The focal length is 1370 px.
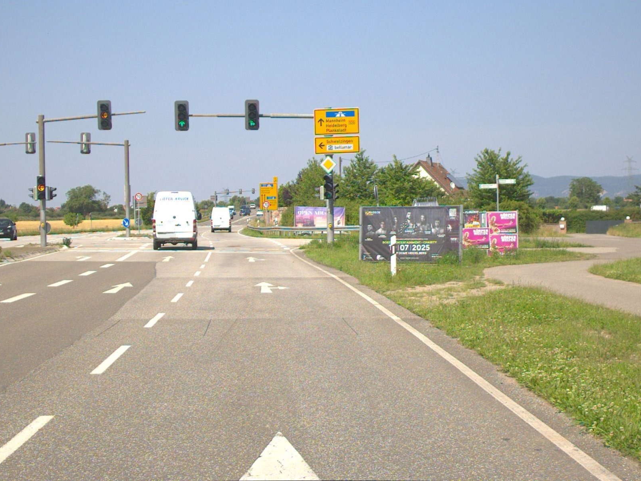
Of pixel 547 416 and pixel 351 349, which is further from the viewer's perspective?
pixel 351 349

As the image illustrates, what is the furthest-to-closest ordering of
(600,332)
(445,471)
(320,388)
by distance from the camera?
(600,332), (320,388), (445,471)

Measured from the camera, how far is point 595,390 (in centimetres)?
1131

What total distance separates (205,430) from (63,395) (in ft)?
7.88

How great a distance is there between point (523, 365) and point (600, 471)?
5400 mm

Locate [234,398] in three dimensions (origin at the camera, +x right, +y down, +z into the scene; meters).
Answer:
(-0.73, 1.33, 11.63)

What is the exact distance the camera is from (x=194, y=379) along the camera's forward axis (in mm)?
13060

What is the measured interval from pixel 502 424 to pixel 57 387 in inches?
173

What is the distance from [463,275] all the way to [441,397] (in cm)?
2372

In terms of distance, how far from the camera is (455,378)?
42.9 feet

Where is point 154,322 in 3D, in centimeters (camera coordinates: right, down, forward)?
(-245, 120, 2021)

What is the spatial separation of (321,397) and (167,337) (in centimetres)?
637

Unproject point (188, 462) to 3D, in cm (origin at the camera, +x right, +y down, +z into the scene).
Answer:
(-82, 137, 855)

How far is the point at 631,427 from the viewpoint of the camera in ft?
29.9

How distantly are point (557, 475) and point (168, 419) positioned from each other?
3.45 meters

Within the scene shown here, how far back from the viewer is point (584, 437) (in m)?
9.56

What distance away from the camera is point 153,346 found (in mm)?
16479

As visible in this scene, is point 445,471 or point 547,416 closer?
point 445,471

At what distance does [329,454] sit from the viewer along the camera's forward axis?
29.1ft

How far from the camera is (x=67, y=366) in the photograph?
14.1 metres

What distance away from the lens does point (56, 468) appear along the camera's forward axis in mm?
8368

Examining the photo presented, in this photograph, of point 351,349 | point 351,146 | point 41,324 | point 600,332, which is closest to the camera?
point 351,349

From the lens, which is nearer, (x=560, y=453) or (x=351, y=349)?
(x=560, y=453)
